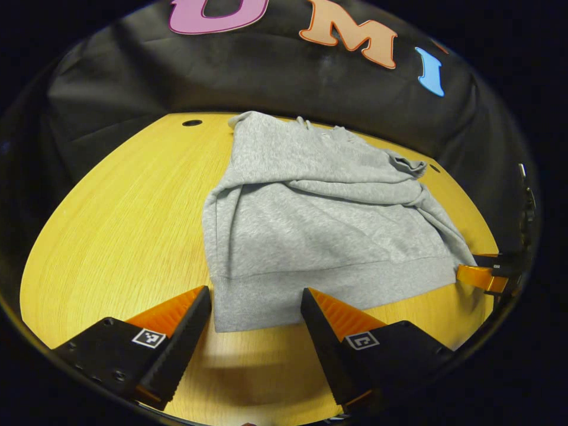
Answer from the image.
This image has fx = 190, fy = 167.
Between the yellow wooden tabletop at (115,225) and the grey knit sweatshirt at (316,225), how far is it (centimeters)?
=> 22.5 cm.
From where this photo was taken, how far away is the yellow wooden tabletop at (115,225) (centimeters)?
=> 15.0 cm.
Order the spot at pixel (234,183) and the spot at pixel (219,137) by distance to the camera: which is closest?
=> The spot at pixel (234,183).
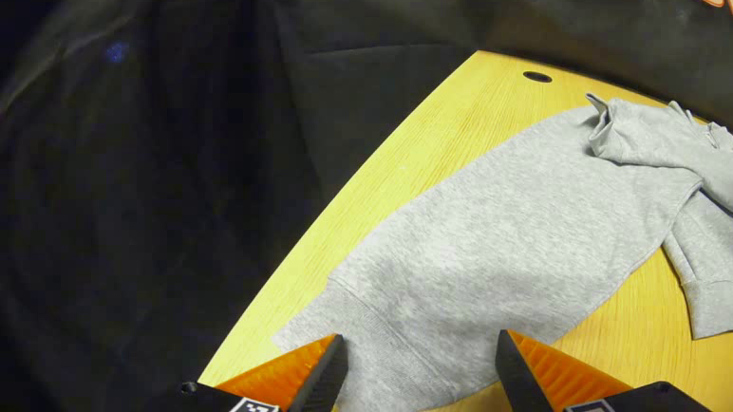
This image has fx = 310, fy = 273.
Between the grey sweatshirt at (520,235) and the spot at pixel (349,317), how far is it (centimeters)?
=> 13.0 cm.
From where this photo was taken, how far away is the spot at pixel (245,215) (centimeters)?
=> 55.4 cm.
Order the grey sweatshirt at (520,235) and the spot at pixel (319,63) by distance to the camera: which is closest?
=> The grey sweatshirt at (520,235).
